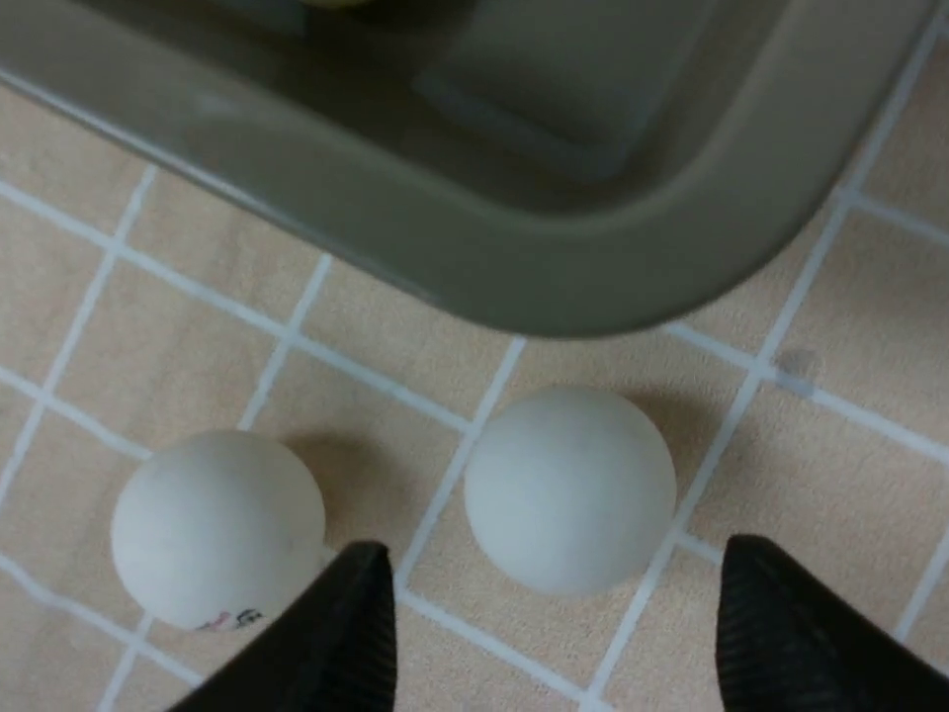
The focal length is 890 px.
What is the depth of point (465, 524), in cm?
19.4
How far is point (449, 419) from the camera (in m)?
0.196
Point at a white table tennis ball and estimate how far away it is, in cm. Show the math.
Position in the image: (570, 468)
Edges: (465, 491), (675, 491)
Size in the image = 675 - 465 = 210 px
Physical size ≈ 3.9 cm
Distance from the camera = focal length * physical size / size in the image = 890 * 3.9 / 210 = 16.5 cm
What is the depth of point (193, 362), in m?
0.205
